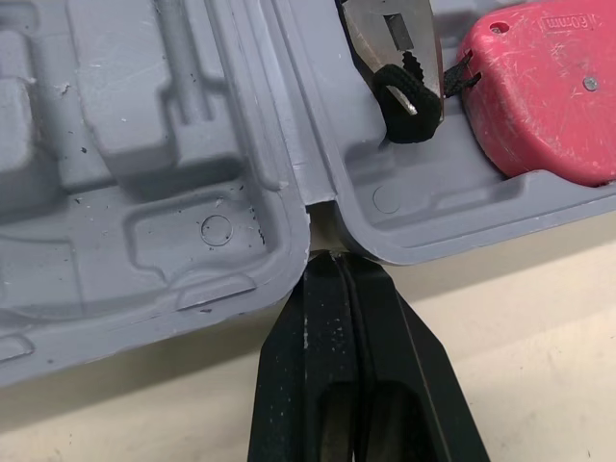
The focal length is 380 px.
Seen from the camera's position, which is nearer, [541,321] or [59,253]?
[59,253]

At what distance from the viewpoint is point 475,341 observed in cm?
10.9

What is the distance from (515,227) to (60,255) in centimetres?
11.0

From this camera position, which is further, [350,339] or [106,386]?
[106,386]

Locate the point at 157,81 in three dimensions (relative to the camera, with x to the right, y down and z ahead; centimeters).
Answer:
(-3.5, -3.6, 8.7)

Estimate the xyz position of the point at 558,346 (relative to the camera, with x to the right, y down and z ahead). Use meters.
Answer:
(0.076, 0.034, 0.112)

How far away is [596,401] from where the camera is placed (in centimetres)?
11.0

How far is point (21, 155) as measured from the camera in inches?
3.10

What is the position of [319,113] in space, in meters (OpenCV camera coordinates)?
(0.003, -0.029, 0.090)

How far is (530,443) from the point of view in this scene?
4.12 inches

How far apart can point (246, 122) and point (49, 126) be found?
0.048m

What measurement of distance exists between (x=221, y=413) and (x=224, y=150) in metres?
0.065

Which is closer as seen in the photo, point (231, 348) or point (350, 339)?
point (350, 339)

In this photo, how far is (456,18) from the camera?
0.367 feet

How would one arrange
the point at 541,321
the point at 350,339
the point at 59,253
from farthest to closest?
1. the point at 541,321
2. the point at 59,253
3. the point at 350,339

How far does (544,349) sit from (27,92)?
15.1cm

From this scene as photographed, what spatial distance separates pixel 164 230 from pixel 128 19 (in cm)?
5.1

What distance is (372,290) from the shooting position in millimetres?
76

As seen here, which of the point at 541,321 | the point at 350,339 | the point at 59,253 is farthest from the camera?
the point at 541,321

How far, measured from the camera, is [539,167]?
3.96 inches

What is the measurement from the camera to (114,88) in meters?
0.085

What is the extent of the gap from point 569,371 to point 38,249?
0.485 feet

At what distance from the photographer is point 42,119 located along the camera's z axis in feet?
0.285
